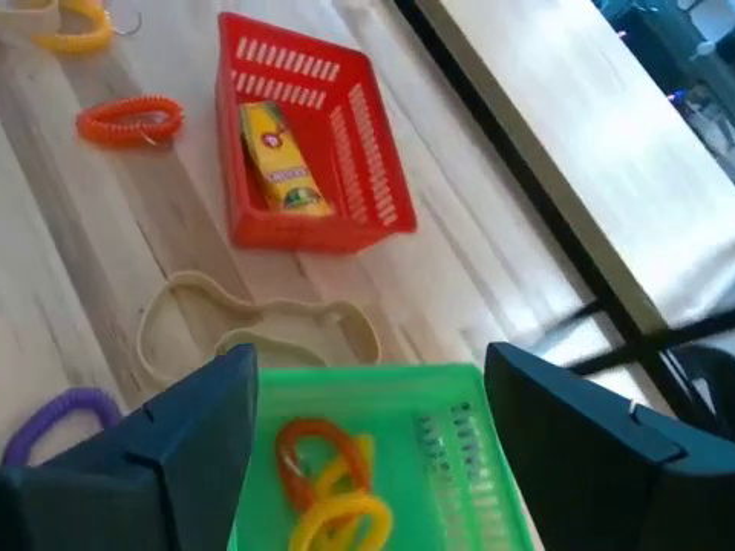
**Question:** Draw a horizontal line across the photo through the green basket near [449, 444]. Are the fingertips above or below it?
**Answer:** In the photo, the fingertips are above the green basket near [449, 444].

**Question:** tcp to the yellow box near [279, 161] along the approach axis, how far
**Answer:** About 23.5 cm along the axis.

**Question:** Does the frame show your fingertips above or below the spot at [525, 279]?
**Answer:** In the frame, the fingertips are below the spot at [525, 279].

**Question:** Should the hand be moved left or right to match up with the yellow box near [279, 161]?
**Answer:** Going by the photo, left.

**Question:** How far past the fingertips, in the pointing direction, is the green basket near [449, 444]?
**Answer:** 13.8 cm along the approach axis.

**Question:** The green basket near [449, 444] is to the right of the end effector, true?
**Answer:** Yes.

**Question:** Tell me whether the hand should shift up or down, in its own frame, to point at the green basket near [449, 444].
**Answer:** Go down.

